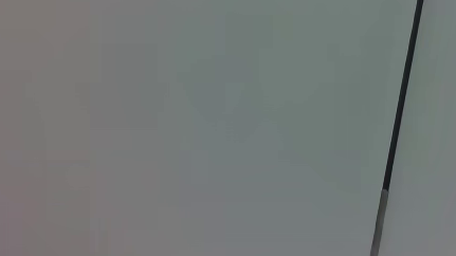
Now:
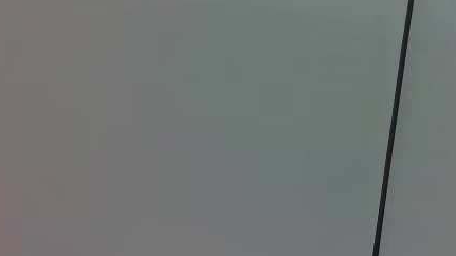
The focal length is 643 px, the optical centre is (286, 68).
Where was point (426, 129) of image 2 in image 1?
[453, 38]
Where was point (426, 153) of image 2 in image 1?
[451, 66]
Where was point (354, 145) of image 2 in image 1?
[368, 55]
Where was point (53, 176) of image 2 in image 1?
[17, 79]
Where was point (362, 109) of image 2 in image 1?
[378, 14]
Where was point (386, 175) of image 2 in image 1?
[403, 90]
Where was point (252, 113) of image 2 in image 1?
[249, 15]
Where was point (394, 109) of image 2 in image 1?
[415, 15]
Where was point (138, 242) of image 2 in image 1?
[115, 157]
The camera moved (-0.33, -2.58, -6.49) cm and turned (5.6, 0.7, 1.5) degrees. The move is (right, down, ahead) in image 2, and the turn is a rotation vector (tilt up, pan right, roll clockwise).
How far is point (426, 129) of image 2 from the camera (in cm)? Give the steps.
Same point in image 1: (453, 38)
Lens distortion: small
With the camera's turn undone = (453, 38) rotated by (-5.6, -0.7, -1.5) degrees = (445, 97)
Disparity in y = 97 - 129 = -32 px
Pixels from centre = 97 - 68 = 29 px
Depth = (focal length * move down - pixels from centre * move ahead) / disparity = (643 * (-2.58) - 29 * (-6.49)) / (-32) = (-1658.94 - (-188.21)) / (-32) = -1470.73 / (-32) = 46.0 cm
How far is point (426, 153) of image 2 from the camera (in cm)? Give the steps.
Same point in image 1: (451, 66)
Lens distortion: small
With the camera's turn undone = (451, 66) rotated by (-5.6, -0.7, -1.5) degrees = (444, 125)
Disparity in y = 125 - 153 = -28 px
Pixels from centre = 125 - 68 = 57 px
Depth = (focal length * move down - pixels from centre * move ahead) / disparity = (643 * (-2.58) - 57 * (-6.49)) / (-28) = (-1658.94 - (-369.93)) / (-28) = -1289.01 / (-28) = 46.0 cm
